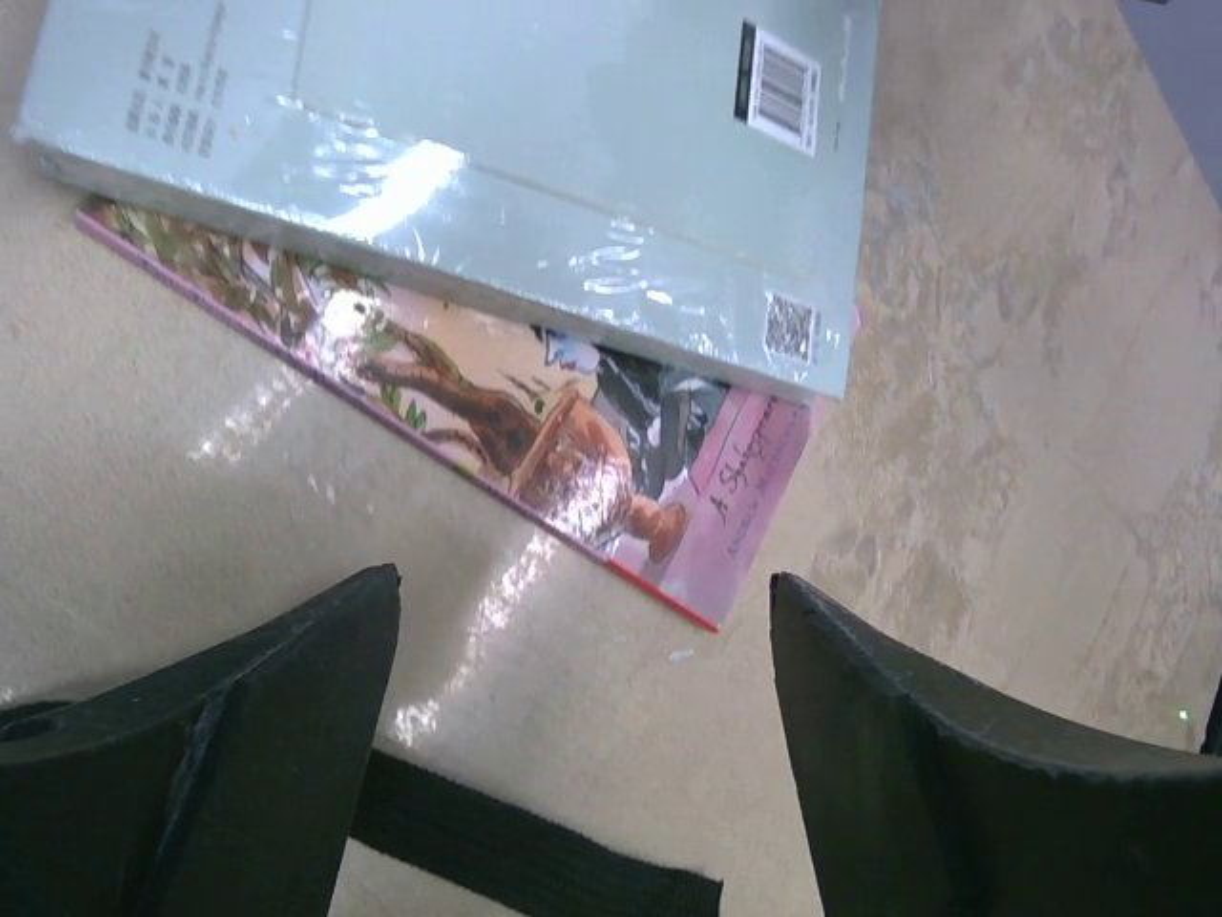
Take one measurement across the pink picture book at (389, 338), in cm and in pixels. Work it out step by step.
Actual size ≈ 20.4 cm
Edge pixels: (94, 200), (772, 517)
Apparent size = √((772 - 94)² + (517 - 200)²) = 748 px
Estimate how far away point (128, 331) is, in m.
0.164
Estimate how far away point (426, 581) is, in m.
0.195
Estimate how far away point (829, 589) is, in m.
0.268
